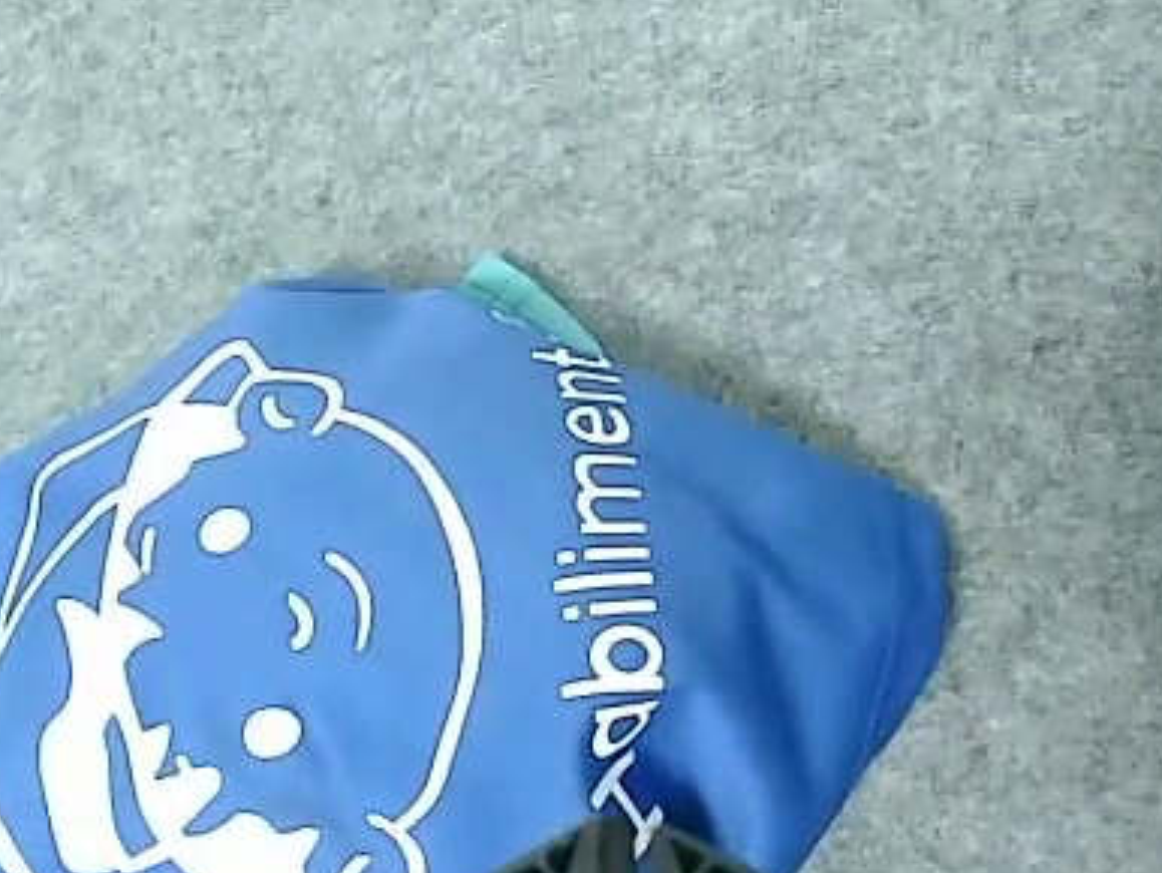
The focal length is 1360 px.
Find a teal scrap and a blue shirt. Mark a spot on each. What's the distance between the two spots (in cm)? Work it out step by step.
Teal scrap: at (513, 284), depth ≈ 33.8 cm
Blue shirt: at (215, 711), depth ≈ 27.7 cm
Gap in the image plane ≈ 11.4 cm
Depth gap = 33.8 - 27.7 = 6.1 cm
Distance = √(gap in the image plane² + depth gap²) = √(11.4² + 6.1²) = 12.9 cm
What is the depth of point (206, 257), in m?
0.375
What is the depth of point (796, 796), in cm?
27.5
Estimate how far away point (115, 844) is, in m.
0.283
